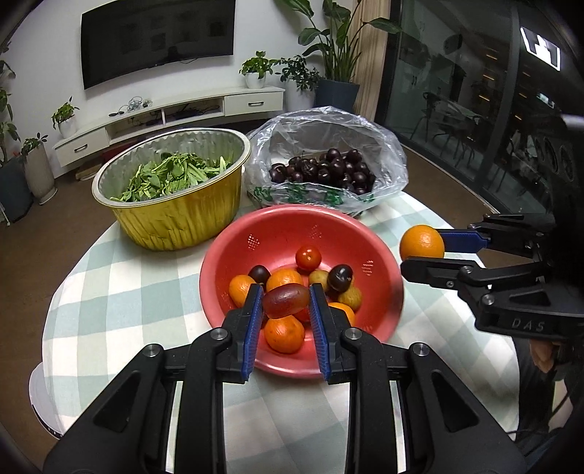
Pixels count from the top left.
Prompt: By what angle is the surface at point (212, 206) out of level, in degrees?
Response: around 82°

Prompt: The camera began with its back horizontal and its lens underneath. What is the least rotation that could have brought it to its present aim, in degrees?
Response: around 45°

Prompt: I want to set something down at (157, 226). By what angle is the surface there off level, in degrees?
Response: around 78°

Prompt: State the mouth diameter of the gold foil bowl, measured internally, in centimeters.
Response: around 23.4 centimeters

